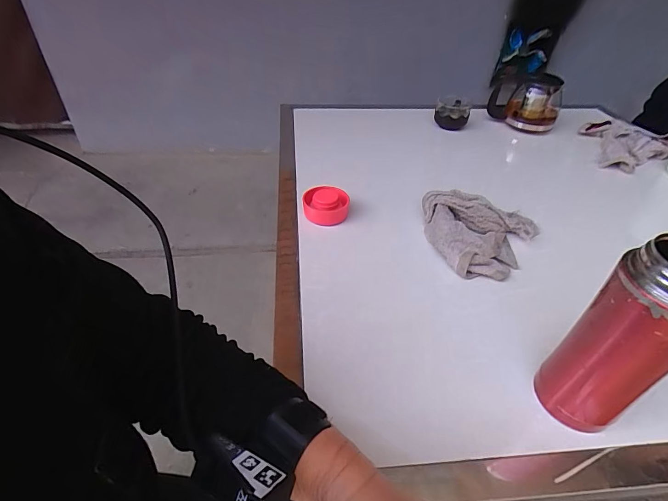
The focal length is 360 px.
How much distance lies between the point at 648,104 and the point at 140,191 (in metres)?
1.90

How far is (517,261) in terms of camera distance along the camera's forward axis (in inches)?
19.68

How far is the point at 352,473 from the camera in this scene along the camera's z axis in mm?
237

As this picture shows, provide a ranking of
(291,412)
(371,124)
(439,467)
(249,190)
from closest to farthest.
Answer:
(291,412), (439,467), (371,124), (249,190)

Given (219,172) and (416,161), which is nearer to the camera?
(416,161)

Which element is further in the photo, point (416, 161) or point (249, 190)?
point (249, 190)

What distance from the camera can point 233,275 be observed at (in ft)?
4.16

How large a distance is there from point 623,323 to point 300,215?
416mm

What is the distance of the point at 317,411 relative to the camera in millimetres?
283

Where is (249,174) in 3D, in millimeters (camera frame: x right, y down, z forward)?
(-379, -342, 1643)

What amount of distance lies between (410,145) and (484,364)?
0.76 metres

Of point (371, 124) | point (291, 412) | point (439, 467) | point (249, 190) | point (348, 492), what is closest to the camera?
point (348, 492)

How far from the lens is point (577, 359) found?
0.31 m

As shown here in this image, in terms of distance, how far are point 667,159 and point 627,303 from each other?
724 millimetres

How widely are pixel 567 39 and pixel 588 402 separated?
1.90 meters

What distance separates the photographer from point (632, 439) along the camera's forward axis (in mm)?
328

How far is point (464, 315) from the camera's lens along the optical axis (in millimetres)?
429

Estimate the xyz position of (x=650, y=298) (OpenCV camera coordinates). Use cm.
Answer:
(20.7, 3.1, 23.9)

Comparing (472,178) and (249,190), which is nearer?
(472,178)

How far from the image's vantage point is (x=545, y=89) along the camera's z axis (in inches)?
31.37

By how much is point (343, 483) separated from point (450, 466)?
0.12 meters

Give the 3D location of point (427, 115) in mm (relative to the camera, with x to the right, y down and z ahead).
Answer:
(231, -336, 908)

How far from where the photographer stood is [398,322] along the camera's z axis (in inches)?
16.42
